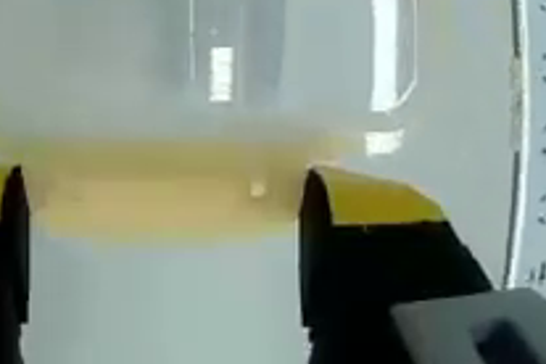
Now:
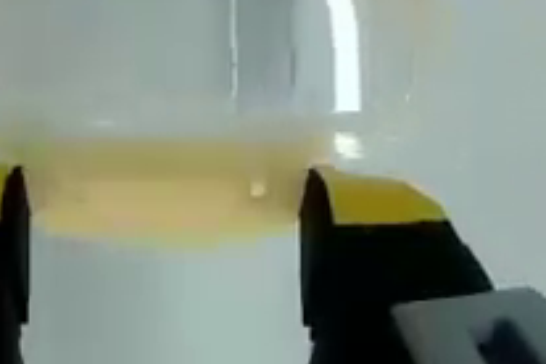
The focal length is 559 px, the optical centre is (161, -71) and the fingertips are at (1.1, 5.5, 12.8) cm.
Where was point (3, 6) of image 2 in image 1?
out of view
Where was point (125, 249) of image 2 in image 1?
[122, 247]
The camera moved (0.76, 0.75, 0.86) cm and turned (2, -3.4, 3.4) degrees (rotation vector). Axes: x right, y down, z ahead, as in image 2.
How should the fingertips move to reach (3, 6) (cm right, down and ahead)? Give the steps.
Same point in image 1: out of view, so can't triangulate
Depth by eye ≈ 20.4 cm
Right of the camera ≈ -6.0 cm
Down from the camera ≈ 2.9 cm
From the fingertips = (right, down, depth) − fingertips = (-6.0, 2.9, 20.4) − (1.1, 5.5, 12.8) = (-7.1, -2.6, 7.6) cm
Between the fingers? no
